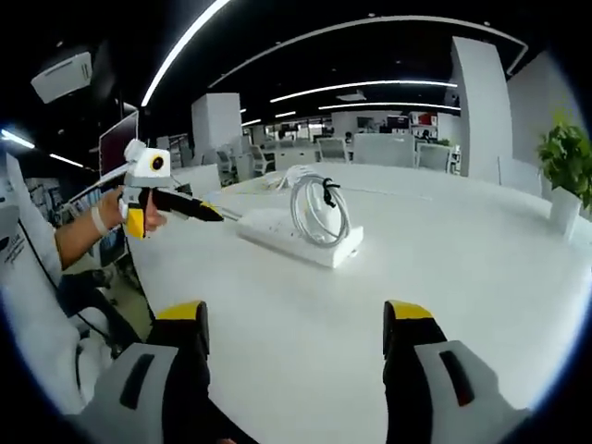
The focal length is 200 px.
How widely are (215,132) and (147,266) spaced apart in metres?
4.946

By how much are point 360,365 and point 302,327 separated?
6.5 cm

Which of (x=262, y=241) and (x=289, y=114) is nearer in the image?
(x=262, y=241)

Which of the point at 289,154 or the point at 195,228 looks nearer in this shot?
the point at 195,228

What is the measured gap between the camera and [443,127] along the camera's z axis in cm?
369.9

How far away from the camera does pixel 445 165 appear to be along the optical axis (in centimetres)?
167.1

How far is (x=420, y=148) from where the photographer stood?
1806 mm

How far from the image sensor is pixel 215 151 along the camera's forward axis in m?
4.251

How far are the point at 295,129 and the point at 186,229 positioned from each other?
17.808ft

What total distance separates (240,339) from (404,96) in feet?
19.262

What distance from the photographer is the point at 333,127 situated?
4.838m

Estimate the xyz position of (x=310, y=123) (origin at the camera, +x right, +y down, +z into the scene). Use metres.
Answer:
(0.380, -2.740, 4.977)

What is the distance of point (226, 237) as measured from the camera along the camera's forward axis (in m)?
0.346

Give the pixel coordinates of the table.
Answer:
(480, 277)

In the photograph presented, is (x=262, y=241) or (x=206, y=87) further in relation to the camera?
(x=206, y=87)

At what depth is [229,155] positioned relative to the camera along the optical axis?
412.4 centimetres

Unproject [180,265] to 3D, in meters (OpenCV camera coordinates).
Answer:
(-0.184, 0.071, 0.265)

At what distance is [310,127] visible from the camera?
5021 mm
